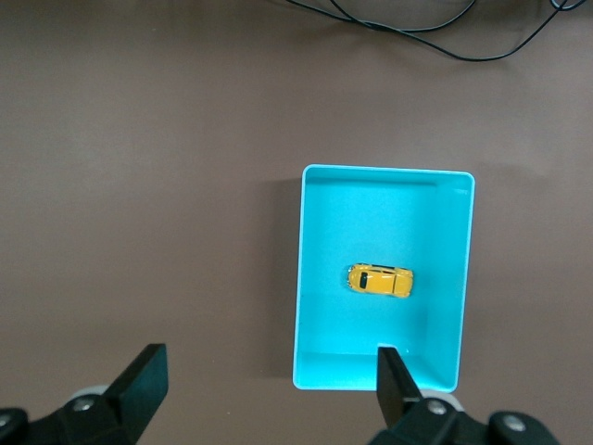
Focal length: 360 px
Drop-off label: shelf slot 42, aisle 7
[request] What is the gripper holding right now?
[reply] Nothing
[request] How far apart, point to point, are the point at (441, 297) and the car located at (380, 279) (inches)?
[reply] 3.9 inches.
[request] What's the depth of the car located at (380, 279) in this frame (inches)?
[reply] 22.5 inches.
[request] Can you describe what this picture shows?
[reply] A small yellow toy car sits inside a bright blue rectangular tray, with two black gripper fingers at the bottom of the view and dark cables at the top.
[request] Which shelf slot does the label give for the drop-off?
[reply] The label gives shelf slot 42.
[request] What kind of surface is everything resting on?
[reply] Everything is on a plain, smooth brownish-grey surface.
